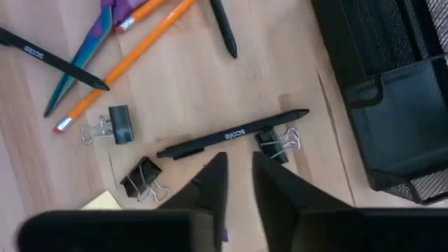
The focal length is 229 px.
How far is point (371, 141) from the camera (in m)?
0.214
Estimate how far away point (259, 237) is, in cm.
20.9
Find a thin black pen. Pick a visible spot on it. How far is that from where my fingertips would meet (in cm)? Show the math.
Where the fingertips would meet: at (245, 164), depth ~ 10.9 cm
Thin black pen: at (234, 135), depth ~ 20.4 cm
Forward = object depth - fingertip depth = 20.4 - 10.9 = 9.5 cm
Right of the fingertips ~ -0.1 cm
Down from the fingertips ~ -1.0 cm
Distance = sqrt(forward**2 + right**2 + down**2) = sqrt(9.5**2 + (-0.1)**2 + (-1.0)**2) = 9.6 cm
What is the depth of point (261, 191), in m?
0.090
